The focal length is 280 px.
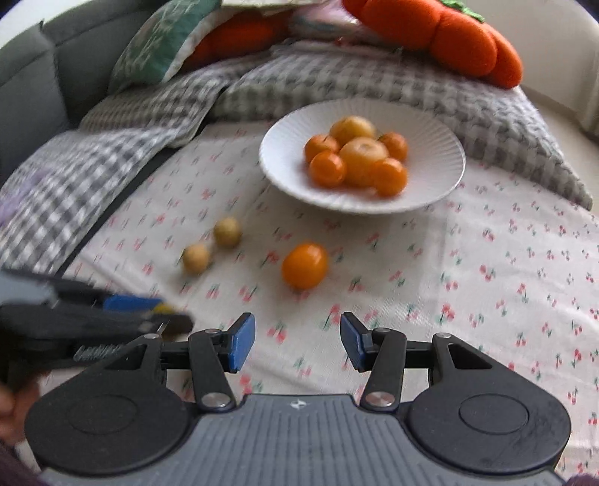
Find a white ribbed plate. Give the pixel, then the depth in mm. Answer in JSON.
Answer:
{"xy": [284, 149], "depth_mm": 287}

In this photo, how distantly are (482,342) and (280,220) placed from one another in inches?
8.22

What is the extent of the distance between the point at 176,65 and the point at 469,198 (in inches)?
20.87

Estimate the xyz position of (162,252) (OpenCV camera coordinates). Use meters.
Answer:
(-0.139, -0.001, 0.263)

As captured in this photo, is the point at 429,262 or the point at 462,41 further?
the point at 462,41

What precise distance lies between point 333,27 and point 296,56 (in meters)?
0.142

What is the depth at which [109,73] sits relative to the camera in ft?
1.788

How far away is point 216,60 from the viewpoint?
494 millimetres

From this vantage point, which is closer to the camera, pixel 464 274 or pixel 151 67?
pixel 464 274

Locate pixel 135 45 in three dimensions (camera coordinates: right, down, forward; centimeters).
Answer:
(-35.1, -45.2, 39.5)

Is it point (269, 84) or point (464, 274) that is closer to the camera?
point (464, 274)

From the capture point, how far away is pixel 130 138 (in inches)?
13.48

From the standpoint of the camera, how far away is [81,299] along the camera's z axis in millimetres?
154

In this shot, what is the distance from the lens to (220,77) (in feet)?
1.364

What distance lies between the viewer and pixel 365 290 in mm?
210

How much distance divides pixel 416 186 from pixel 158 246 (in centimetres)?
26.3

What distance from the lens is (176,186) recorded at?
32.9 centimetres

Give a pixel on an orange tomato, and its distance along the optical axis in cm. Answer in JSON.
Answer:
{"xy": [305, 265], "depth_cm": 20.4}

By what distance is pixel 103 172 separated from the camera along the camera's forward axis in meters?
0.307
